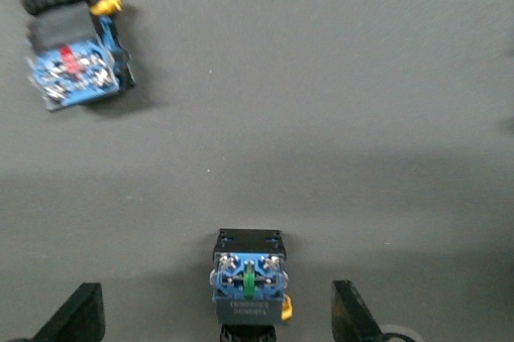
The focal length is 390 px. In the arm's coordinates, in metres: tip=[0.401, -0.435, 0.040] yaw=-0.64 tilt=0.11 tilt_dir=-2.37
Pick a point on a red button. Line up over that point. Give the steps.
Red button: pixel (248, 322)
Where the gripper would land: (222, 284)
Error right in the picture ≈ 0.013 m
Error up in the picture ≈ -0.020 m
Picture right, in the arm's axes = (cos(yaw), sin(yaw)) = (cos(-0.64), sin(-0.64)) = (0.802, -0.597)
Picture up, in the arm's axes = (-sin(yaw), cos(yaw)) = (0.597, 0.802)
Move = error right × picture right + error up × picture up = 0.013 × (0.802, -0.597) + (-0.020) × (0.597, 0.802) = (-0.002, -0.024) m
Goal = tip + move = (0.401, -0.435) + (-0.002, -0.024) = (0.399, -0.459) m
Distance to move = √((-0.002)² + (-0.024)²) = 0.024 m
Already lined up (within 0.02 m)? 0.024 ≥ 0.02, so no
